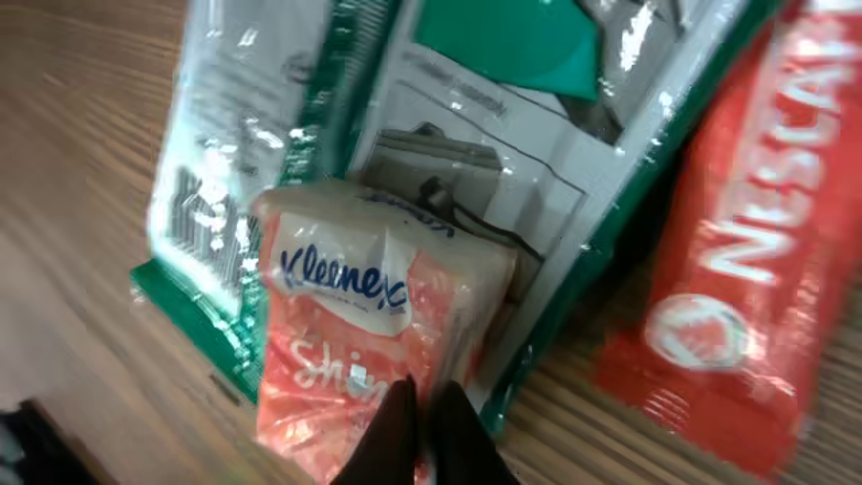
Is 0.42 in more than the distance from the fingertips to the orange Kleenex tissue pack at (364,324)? no
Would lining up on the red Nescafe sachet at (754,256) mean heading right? yes
